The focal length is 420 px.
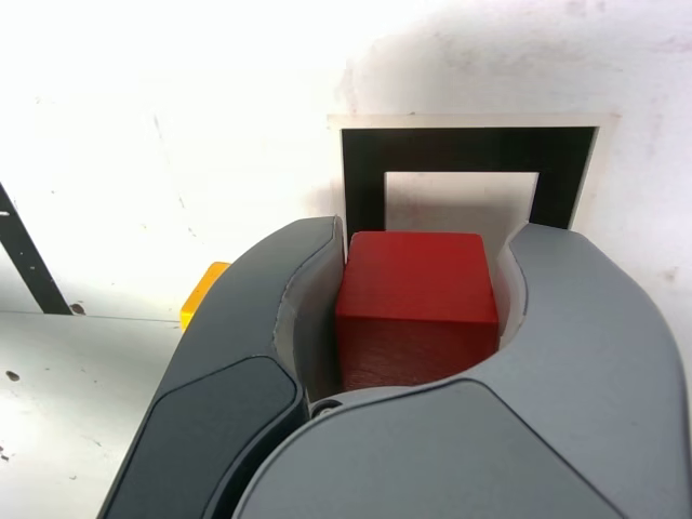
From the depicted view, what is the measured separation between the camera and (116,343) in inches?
10.33

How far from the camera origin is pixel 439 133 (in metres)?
0.166

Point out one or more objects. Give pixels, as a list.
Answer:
- red cube (416, 306)

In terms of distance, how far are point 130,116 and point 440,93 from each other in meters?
0.129

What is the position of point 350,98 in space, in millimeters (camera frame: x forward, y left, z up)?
(163, -3, 62)

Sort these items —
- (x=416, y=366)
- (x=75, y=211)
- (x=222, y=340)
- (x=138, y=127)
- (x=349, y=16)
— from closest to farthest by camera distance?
1. (x=222, y=340)
2. (x=416, y=366)
3. (x=349, y=16)
4. (x=138, y=127)
5. (x=75, y=211)

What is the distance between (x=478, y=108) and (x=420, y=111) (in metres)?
0.022

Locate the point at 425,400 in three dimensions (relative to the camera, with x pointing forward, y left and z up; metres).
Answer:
(0.061, -0.012, -0.020)

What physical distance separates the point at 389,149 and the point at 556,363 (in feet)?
0.408

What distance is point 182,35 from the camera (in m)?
0.158

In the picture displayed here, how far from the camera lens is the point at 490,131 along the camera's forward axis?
0.163 metres

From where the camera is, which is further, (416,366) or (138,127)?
(138,127)

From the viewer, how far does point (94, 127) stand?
183 mm

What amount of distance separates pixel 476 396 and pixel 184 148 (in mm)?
166

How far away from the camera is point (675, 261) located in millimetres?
183

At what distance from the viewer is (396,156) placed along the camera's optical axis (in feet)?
0.569

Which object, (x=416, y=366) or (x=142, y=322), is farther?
(x=142, y=322)

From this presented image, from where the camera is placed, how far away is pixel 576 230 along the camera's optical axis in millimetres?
182
